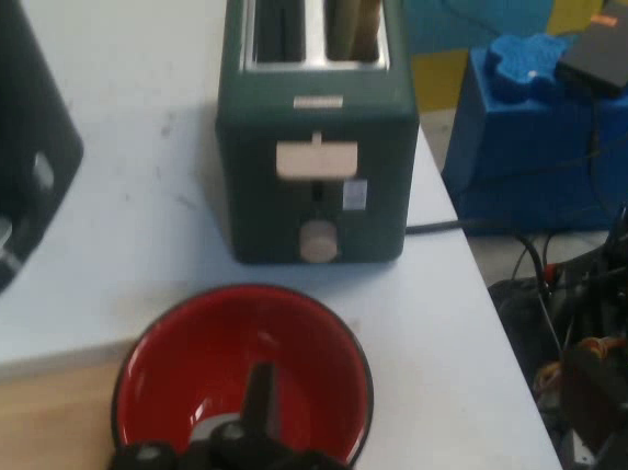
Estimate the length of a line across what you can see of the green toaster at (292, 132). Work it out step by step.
Actual size: about 12.3 cm
Edge pixels: (217, 132), (417, 132)
Size in pixels = 417 - 217 = 200 px
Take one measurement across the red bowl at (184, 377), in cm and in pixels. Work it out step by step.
Actual size: about 15.4 cm
Edge pixels: (125, 362), (370, 379)
Size in pixels = sqrt((370 - 125)^2 + (379 - 362)^2) = 246 px
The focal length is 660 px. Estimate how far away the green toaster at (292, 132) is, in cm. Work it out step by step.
Distance = focal length * actual size / size in pixels = 660 * 12.3 / 200 = 40.6 cm
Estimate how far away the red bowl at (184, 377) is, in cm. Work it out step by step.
Distance = focal length * actual size / size in pixels = 660 * 15.4 / 246 = 41.3 cm
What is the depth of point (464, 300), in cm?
50.2
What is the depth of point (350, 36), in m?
0.45
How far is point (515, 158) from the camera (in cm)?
107.4
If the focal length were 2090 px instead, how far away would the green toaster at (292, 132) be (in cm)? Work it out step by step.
Distance = focal length * actual size / size in pixels = 2090 * 12.3 / 200 = 128.5 cm
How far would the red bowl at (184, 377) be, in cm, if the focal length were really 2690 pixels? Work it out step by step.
Distance = focal length * actual size / size in pixels = 2690 * 15.4 / 246 = 168.4 cm
